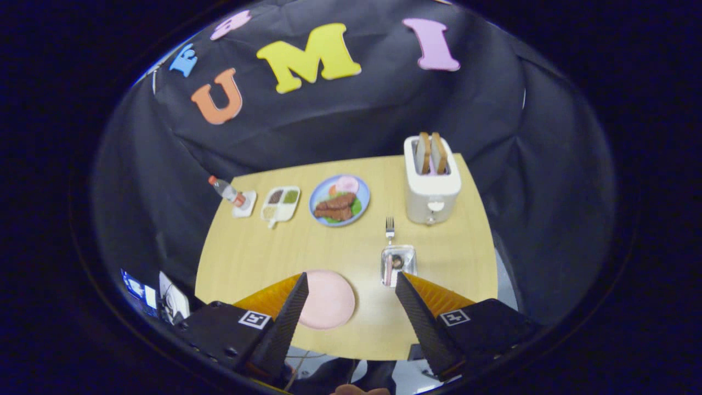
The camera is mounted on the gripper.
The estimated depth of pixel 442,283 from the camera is 0.348 meters.
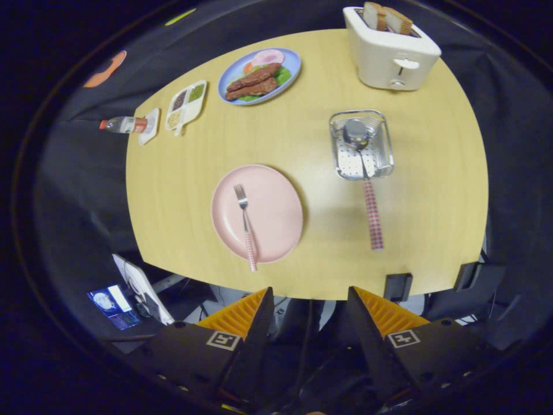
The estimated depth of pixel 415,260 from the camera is 0.262 meters.
